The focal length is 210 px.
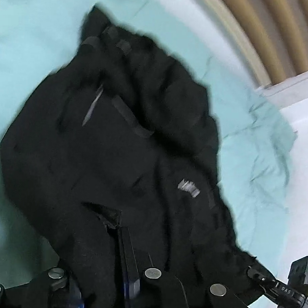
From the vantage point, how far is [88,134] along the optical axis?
26.1 centimetres

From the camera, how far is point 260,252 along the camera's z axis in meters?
0.708

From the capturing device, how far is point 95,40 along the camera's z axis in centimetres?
34.1

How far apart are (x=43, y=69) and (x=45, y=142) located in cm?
13.1

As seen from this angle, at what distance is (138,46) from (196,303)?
1.407 ft

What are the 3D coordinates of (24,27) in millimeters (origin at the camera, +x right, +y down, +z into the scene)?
(-189, -211, 243)

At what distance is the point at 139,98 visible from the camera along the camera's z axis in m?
0.363

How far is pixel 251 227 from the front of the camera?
711mm

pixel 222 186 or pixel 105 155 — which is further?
pixel 222 186

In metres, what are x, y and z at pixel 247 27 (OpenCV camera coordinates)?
(0.517, -0.645, 0.858)

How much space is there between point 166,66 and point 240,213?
544 millimetres

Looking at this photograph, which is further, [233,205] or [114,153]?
[233,205]

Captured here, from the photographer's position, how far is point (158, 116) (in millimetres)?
376

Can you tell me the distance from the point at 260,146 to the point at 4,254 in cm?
102.1

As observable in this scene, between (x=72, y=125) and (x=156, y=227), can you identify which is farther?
(x=156, y=227)

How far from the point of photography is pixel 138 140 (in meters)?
0.350

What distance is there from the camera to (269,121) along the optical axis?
3.497ft
